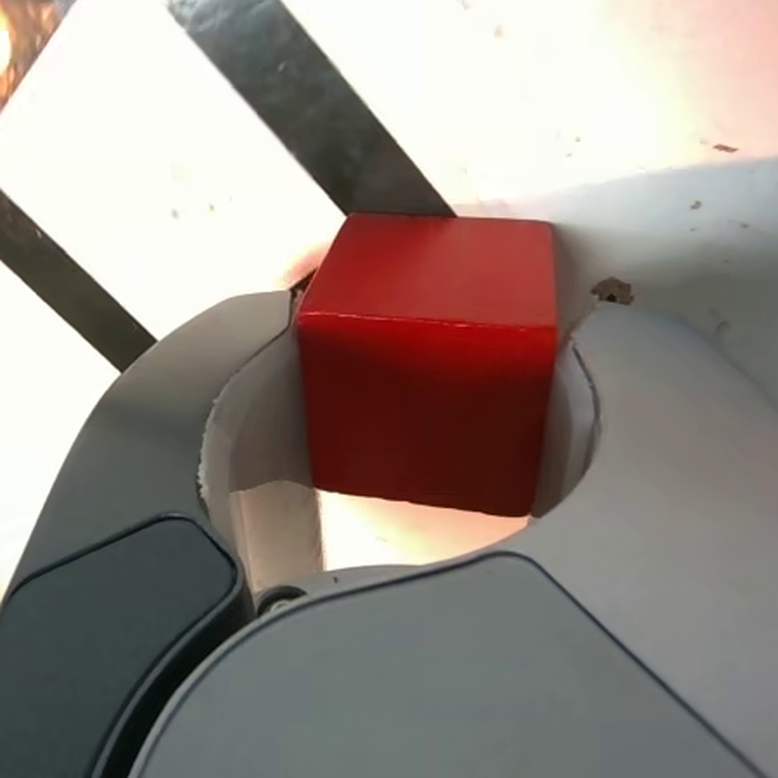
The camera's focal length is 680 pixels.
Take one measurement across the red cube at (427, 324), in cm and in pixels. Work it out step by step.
Physical size ≈ 5.3 cm
Opposite edges: (420, 504), (432, 219)
Size in the image = √((432 - 420)² + (504 - 219)²) = 285 px
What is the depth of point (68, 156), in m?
0.147
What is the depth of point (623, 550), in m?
0.062
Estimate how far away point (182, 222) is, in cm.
14.9
